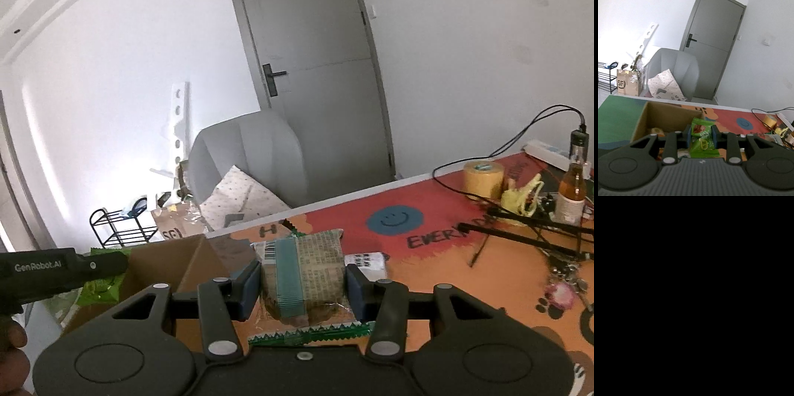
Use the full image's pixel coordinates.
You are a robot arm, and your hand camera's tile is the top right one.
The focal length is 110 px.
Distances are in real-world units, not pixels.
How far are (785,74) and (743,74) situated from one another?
2.296 ft

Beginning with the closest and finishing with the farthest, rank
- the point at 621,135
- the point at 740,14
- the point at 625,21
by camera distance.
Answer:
the point at 621,135 → the point at 625,21 → the point at 740,14

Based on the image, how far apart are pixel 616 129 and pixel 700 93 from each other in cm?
197.8

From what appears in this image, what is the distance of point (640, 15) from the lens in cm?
126.9

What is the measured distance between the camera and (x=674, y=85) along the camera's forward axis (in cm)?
99.7

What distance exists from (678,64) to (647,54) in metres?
0.92

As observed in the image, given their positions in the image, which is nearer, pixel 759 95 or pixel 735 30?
pixel 759 95

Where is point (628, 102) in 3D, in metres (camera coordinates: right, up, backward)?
(-0.278, -0.017, -0.399)

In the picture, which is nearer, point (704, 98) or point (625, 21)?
point (625, 21)

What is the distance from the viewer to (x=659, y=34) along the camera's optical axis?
1.51 m

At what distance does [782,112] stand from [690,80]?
913mm

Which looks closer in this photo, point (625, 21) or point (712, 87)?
point (625, 21)

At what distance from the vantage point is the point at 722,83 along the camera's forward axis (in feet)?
6.59

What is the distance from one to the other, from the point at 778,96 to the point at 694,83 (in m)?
0.82

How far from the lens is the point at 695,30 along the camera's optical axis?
1.59 m

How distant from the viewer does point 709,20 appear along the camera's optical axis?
1526 mm

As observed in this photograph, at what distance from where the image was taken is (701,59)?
6.104 ft

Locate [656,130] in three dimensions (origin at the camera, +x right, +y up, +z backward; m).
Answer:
(-0.109, -0.087, -0.285)

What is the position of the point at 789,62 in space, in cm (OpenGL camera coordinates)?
(86.8, 34.3, -73.5)

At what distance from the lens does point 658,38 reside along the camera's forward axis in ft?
5.04

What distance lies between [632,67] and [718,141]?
1749 millimetres

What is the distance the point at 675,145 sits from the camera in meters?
0.08

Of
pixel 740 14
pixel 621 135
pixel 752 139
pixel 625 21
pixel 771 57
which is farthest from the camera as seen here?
pixel 740 14
